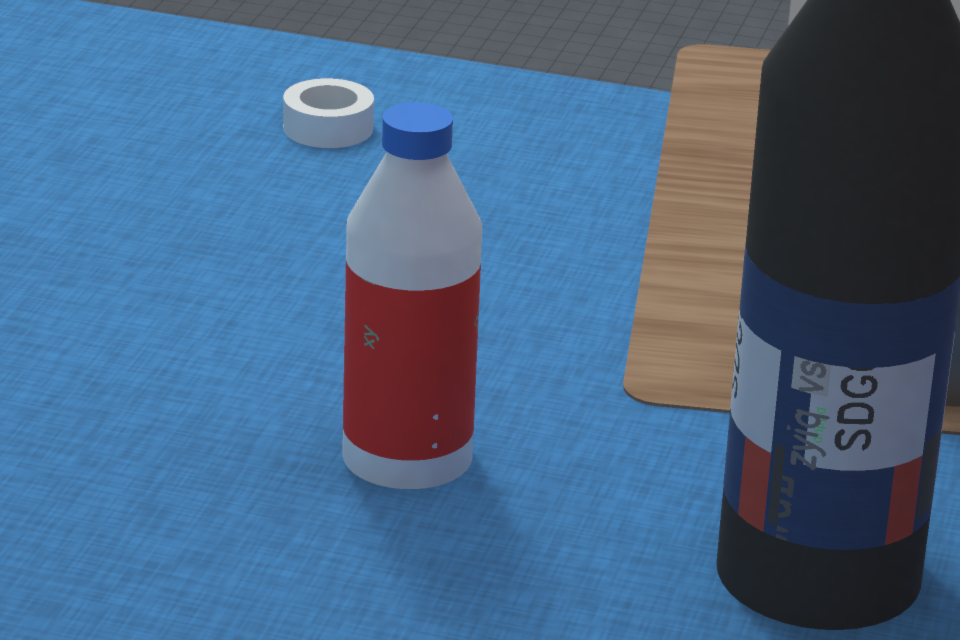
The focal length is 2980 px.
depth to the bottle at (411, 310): 4.2 feet.
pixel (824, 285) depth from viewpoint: 3.8 feet.
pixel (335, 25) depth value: 13.4 feet.
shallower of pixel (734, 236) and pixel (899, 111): Pixel (899, 111).
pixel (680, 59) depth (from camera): 5.7 feet.
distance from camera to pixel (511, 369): 4.7 feet.
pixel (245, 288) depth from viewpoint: 4.9 feet.
